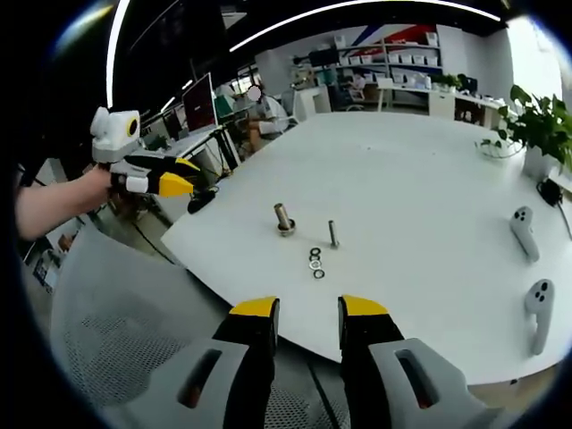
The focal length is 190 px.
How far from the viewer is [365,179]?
18.04 inches

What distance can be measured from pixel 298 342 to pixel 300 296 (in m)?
0.075

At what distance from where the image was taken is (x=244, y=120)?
2711 mm

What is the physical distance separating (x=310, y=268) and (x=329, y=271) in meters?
0.032

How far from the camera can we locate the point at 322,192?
0.457 meters

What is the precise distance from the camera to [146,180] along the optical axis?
179 millimetres

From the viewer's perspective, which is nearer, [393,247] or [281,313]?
[281,313]

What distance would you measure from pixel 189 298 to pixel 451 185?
645 mm

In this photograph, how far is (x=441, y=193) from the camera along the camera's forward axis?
35.0 centimetres

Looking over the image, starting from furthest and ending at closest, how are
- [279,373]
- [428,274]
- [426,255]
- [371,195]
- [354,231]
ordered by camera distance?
[371,195] → [354,231] → [426,255] → [428,274] → [279,373]

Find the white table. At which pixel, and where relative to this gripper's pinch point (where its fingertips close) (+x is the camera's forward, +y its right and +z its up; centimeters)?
[429,180], offset (26.8, 31.7, 14.6)

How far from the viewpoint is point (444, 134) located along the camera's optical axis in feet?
1.920

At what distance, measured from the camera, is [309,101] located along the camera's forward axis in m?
3.158

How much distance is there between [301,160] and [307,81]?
13.959 feet

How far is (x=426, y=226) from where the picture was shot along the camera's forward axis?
300 millimetres

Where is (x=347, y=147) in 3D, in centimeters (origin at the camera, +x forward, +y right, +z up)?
(62.9, 16.6, 24.4)

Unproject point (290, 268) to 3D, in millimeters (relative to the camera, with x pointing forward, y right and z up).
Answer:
(315, -16, -91)

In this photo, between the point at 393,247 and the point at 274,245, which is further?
the point at 274,245
